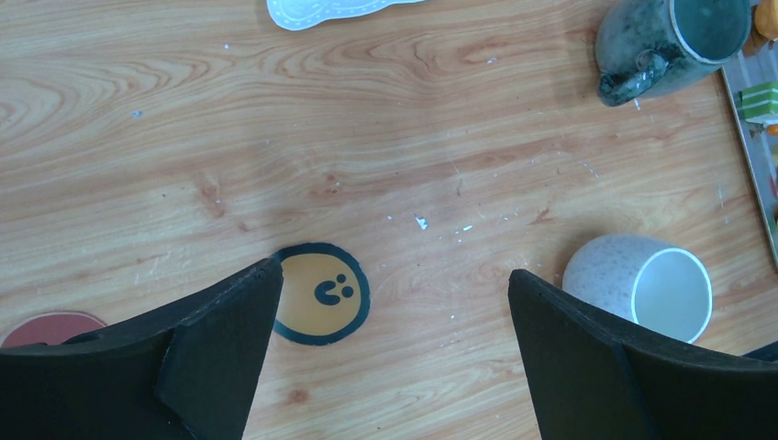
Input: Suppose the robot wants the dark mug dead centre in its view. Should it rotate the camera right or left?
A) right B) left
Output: A
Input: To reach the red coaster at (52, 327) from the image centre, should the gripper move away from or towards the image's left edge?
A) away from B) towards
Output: B
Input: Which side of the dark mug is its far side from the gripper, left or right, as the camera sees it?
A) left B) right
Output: B
